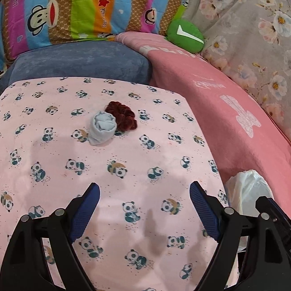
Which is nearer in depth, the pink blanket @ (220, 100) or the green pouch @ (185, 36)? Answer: the pink blanket
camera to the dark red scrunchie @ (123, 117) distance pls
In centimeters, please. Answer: 26.3 cm
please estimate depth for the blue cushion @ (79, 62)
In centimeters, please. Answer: 44.3 cm
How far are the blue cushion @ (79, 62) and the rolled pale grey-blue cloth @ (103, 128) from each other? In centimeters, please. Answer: 43.3 cm
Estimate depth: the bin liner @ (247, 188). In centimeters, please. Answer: 36.2 cm
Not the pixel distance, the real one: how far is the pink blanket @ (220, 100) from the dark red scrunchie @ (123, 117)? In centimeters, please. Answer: 39.4 cm
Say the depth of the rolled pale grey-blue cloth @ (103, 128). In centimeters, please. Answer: 21.9 cm
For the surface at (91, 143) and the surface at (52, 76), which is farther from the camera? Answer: the surface at (52, 76)
